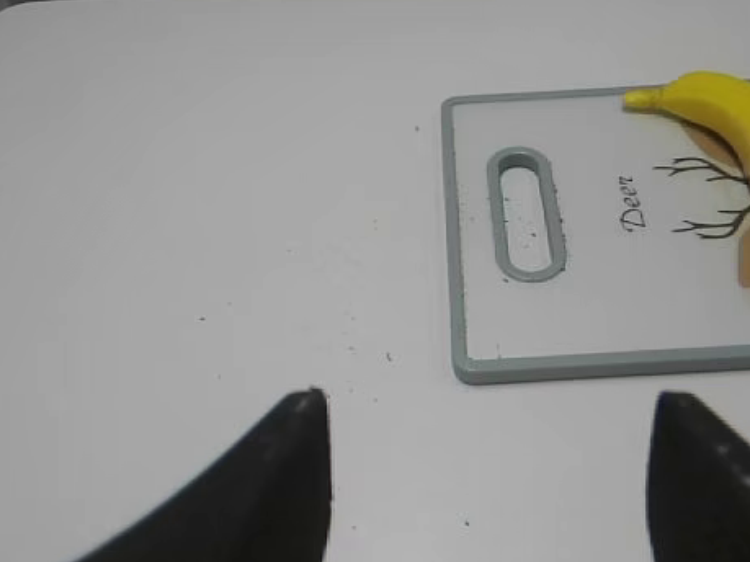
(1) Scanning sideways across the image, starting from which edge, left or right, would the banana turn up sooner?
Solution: right
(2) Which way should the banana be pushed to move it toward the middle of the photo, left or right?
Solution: left
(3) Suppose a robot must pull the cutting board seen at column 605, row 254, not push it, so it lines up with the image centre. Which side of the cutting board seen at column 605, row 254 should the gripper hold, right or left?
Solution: left
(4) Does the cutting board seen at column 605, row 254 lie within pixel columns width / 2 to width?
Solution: yes
